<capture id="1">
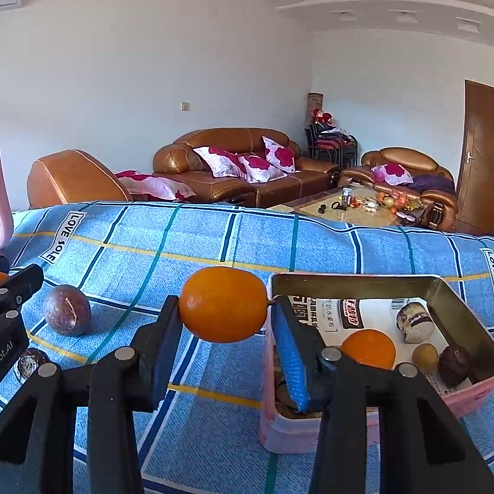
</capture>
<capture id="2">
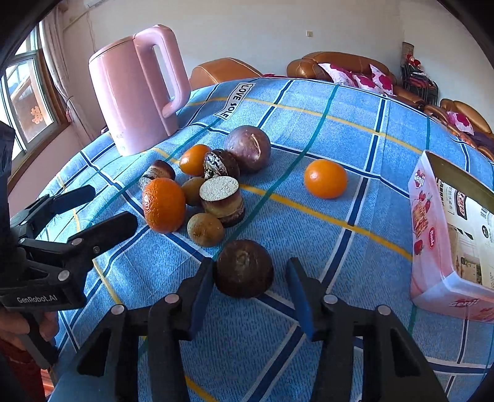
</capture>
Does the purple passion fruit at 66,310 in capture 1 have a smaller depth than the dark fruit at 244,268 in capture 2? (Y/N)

N.

